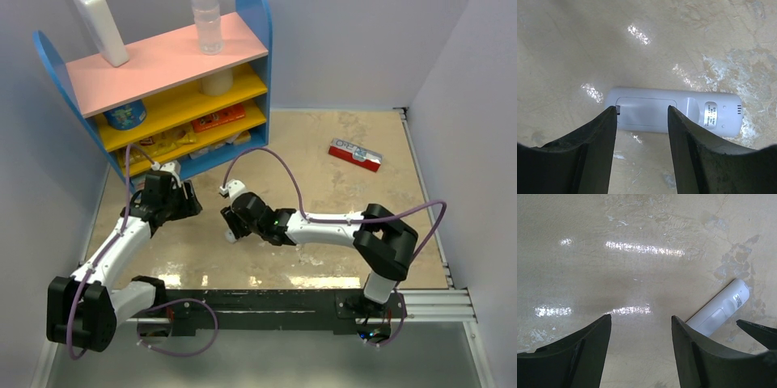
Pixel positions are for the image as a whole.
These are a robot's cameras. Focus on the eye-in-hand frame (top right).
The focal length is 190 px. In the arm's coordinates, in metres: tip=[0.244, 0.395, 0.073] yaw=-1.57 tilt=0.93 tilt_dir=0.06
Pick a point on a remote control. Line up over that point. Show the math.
Remote control: at (647, 112)
Where the gripper would land: (644, 107)
Error right in the image ≈ 0.002 m
Error up in the image ≈ -0.004 m
Image right, in the arm's axes = (cos(yaw), sin(yaw)) = (cos(-1.57), sin(-1.57)) = (0.001, -1.000)
Image up, in the arm's axes = (-sin(yaw), cos(yaw)) = (1.000, 0.001)
Move = error right * image right + error up * image up = 0.002 * (0.001, -1.000) + (-0.004) * (1.000, 0.001) = (-0.004, -0.002) m
New position = tip + move = (0.244, 0.395) + (-0.004, -0.002) = (0.240, 0.393) m
Distance to move = sqrt((-0.004)^2 + (-0.002)^2) = 0.004 m
Lined up to begin with (within 0.02 m)? 0.004 < 0.02, so yes
